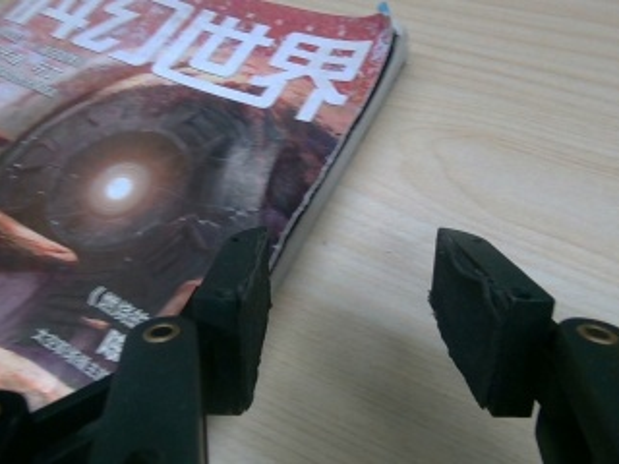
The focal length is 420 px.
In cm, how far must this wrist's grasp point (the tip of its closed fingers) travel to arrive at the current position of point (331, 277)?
2.2

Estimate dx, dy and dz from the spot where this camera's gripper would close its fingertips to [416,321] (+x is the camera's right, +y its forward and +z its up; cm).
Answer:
(2.2, 1.1, -2.0)

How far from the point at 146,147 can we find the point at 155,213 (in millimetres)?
30

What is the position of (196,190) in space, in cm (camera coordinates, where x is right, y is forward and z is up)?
(-4.0, 15.1, 1.5)

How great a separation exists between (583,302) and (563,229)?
2.4cm

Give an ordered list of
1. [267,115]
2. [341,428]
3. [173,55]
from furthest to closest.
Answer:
1. [173,55]
2. [267,115]
3. [341,428]

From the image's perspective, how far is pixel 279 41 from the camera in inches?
7.12

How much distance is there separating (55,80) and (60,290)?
0.100m

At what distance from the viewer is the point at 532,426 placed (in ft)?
0.358

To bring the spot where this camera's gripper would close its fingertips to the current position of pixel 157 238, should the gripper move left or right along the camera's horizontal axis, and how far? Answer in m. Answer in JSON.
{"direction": "left", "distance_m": 0.062}

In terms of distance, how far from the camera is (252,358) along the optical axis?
7.8 centimetres

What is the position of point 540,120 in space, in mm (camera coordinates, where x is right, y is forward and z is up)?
(84, 151, 41)

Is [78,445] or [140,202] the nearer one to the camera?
[78,445]

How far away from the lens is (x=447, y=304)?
87 mm

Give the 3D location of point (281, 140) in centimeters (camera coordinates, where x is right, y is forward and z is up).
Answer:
(-1.0, 15.7, 3.4)

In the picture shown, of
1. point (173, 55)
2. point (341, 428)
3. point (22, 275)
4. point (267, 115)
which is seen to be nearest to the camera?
point (341, 428)

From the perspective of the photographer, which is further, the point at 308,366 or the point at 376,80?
the point at 376,80

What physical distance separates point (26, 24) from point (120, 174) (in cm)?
11.3

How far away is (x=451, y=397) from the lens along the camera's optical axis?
11.4cm

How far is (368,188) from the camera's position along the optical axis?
0.478 ft

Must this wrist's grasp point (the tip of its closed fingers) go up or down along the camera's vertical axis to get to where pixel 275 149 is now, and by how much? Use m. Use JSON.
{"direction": "up", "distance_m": 0.037}

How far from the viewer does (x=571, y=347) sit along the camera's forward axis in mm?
61

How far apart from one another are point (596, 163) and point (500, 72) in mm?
50

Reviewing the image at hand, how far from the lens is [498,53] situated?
16.8 centimetres

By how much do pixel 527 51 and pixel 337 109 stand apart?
0.081m

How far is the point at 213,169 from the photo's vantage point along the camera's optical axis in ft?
0.507

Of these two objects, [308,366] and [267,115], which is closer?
[308,366]
